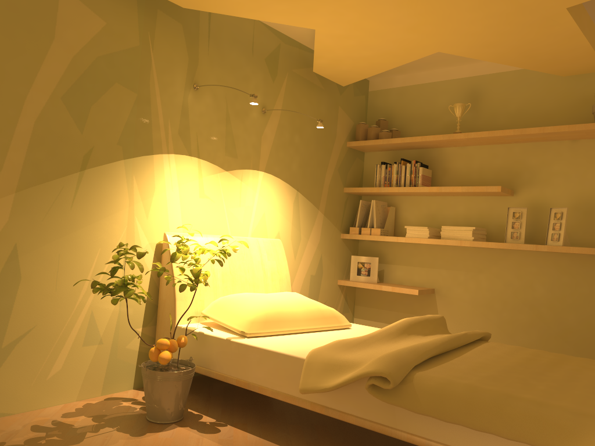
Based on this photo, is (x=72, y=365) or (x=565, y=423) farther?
(x=72, y=365)

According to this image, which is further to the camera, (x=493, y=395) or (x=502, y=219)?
(x=502, y=219)

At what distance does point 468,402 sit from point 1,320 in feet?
6.63

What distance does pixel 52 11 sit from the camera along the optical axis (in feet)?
8.09

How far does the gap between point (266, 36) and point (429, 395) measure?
272 cm

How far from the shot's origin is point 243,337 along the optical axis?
2.62 metres

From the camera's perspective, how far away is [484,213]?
13.1ft

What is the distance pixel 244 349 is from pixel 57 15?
1.85 metres

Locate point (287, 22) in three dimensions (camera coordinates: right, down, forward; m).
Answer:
(-0.06, -1.16, 2.98)

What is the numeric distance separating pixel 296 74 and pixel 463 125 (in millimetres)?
1407

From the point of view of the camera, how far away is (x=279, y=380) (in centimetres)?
235

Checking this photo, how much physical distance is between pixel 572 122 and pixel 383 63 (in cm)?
141

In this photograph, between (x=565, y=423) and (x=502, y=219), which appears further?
(x=502, y=219)

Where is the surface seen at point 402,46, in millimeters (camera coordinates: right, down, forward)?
(660, -1107, 3223)

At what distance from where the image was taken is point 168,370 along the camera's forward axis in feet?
7.97

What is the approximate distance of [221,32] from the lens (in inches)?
130

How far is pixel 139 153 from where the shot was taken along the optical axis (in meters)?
2.87

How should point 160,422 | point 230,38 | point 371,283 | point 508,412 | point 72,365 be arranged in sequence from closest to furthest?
point 508,412 < point 160,422 < point 72,365 < point 230,38 < point 371,283

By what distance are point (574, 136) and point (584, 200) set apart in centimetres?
45

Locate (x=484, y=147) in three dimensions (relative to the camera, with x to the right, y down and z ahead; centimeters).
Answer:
(147, -59, 403)

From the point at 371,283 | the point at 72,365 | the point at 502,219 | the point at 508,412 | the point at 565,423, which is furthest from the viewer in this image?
the point at 371,283

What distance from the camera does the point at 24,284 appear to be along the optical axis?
7.91 ft

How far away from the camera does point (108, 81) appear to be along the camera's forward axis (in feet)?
8.89
